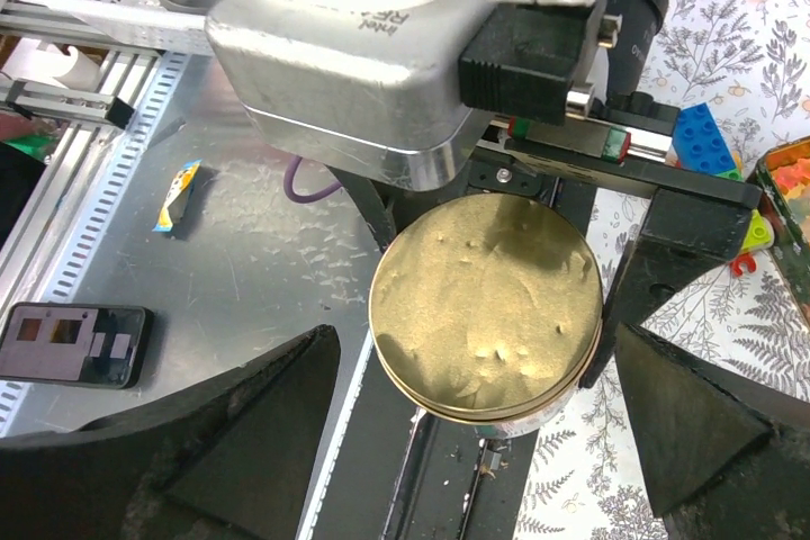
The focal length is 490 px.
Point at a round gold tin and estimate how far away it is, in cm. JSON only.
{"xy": [485, 304], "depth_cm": 16.7}
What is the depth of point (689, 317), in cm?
40.0
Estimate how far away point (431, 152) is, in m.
0.078
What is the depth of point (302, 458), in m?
0.119
